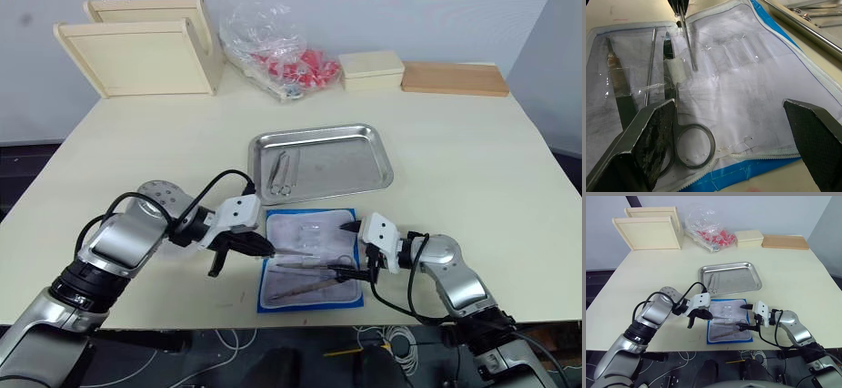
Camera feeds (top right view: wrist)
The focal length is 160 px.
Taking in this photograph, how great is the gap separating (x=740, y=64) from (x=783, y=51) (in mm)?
40

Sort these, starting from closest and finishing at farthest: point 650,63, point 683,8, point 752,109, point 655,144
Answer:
1. point 655,144
2. point 752,109
3. point 650,63
4. point 683,8

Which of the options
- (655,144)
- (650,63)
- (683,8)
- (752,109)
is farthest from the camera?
(683,8)

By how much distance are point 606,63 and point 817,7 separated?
9.89 inches

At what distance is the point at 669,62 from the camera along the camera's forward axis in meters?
0.125

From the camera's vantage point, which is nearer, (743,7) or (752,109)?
(752,109)

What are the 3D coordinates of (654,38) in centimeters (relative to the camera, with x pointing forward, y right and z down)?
(14.6, -5.5, -5.1)

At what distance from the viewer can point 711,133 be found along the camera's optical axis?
0.091 meters

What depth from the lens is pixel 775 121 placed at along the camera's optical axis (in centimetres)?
9.5

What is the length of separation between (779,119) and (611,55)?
0.457ft

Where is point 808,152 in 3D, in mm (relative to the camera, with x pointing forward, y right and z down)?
(76, 46, 29)

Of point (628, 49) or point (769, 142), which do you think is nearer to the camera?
point (769, 142)

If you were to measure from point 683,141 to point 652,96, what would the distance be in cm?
4.0

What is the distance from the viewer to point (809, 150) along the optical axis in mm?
74

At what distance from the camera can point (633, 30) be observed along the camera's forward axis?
0.506 ft

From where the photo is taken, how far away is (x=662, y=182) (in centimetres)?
7.6

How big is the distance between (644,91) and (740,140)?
7.2 cm

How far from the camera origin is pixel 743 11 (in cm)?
17.4

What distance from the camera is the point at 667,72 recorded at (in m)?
0.119

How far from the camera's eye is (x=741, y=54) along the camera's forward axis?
0.131 m

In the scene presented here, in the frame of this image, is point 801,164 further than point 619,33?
No

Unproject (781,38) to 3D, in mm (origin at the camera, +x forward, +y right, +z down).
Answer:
(143, 61, -50)

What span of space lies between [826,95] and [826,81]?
1.3 cm
